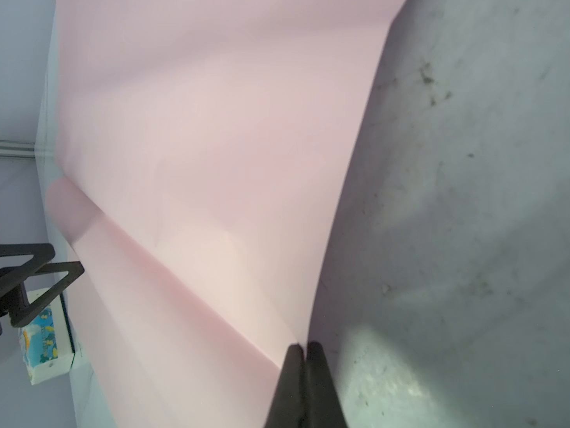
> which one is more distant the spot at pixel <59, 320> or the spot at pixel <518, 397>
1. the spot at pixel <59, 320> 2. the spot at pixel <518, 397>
1
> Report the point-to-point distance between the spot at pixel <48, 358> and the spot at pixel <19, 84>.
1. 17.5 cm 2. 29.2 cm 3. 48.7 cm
3
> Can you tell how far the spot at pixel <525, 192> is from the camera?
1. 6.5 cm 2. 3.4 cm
1
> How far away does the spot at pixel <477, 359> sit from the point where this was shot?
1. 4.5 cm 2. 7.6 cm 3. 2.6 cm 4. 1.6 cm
2
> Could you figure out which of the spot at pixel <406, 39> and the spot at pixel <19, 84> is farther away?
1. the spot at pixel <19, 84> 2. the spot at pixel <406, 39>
1
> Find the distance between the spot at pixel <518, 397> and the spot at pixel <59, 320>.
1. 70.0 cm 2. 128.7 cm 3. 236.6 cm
1
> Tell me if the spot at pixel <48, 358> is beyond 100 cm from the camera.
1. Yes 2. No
2
